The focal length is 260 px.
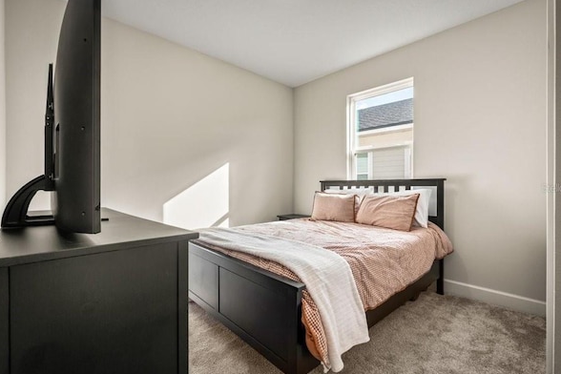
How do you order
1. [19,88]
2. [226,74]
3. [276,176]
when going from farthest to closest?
[276,176]
[226,74]
[19,88]

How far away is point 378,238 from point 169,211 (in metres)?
2.18

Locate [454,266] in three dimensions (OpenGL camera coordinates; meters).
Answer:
(1.75, -0.80, -2.63)

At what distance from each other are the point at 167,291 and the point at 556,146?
110 cm

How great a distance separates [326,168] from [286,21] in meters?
1.94

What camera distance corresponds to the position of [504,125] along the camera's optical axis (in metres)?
2.35

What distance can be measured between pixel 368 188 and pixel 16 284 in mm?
3154

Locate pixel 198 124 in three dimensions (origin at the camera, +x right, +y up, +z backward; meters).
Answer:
(-0.98, 0.75, -3.20)

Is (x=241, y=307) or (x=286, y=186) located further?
(x=286, y=186)

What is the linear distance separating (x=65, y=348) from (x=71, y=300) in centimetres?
11

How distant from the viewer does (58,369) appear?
609mm

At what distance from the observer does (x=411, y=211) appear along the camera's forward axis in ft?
8.04

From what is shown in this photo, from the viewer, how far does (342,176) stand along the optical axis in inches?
143

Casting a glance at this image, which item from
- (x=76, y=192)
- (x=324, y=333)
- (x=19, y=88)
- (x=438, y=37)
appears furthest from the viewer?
(x=438, y=37)

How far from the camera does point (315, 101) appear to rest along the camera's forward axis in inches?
157

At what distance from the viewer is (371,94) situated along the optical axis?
3381mm

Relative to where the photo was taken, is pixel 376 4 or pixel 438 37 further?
pixel 438 37

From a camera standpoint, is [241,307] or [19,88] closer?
[241,307]

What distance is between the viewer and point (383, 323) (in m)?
2.01

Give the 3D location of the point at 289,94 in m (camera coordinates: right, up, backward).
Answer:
(0.15, 1.50, -4.31)

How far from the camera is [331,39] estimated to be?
2860 mm

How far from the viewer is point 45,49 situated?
2214mm

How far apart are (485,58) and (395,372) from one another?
2.76 meters
